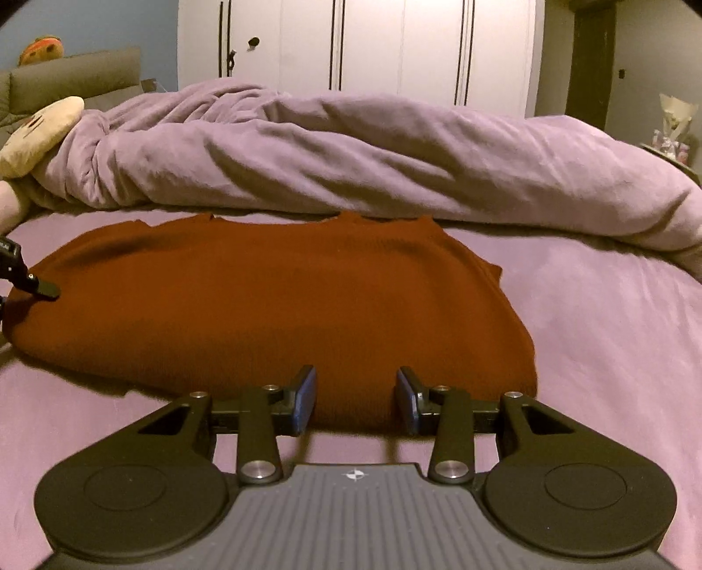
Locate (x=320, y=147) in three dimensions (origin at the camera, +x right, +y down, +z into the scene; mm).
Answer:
(-47, -193, 390)

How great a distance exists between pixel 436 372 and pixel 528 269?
0.685 feet

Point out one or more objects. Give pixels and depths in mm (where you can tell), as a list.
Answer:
- mauve bed sheet (592,333): 236 mm
- long bunched-up lilac blanket (373,158): 385 mm
- cream plush pillow (40,132)

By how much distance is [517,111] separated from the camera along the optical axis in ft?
5.53

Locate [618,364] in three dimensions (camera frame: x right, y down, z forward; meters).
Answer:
(0.217, 0.056, 0.203)

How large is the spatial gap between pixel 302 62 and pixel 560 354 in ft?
7.26

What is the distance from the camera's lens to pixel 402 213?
386 mm

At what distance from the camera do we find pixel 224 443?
13.9 centimetres

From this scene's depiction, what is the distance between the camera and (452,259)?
0.28 m

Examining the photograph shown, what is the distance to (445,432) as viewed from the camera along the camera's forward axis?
0.237 ft

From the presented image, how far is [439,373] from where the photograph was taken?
0.17 metres

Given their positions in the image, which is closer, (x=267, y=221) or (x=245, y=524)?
(x=245, y=524)

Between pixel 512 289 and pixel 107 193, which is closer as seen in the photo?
pixel 512 289

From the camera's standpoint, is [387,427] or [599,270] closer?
[387,427]

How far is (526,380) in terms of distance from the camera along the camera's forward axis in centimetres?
16.9

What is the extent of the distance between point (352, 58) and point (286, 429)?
2200mm

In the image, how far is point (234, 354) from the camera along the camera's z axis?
0.17 metres

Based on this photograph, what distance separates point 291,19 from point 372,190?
6.799 feet
